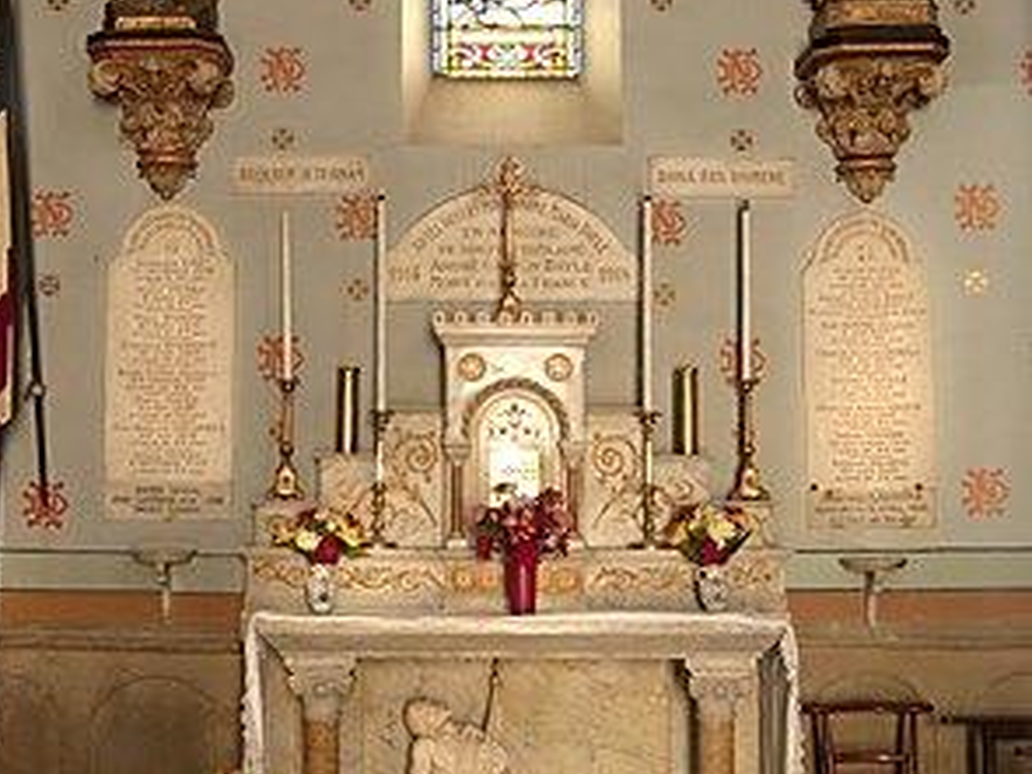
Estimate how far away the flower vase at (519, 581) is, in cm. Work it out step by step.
Edges: (521, 545), (521, 616)
Real span ≈ 32.0 cm
Span in the image = 616 - 545 = 71 px
Focal length ≈ 1920 px
Depth = focal length * real span / span in the image = 1920 * 32.0 / 71 = 865.4 cm
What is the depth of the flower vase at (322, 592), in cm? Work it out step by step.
Edges: (320, 563), (320, 615)
Real span ≈ 23.6 cm
Span in the image = 615 - 563 = 52 px
Depth = focal length * real span / span in the image = 1920 * 23.6 / 52 = 871.4 cm
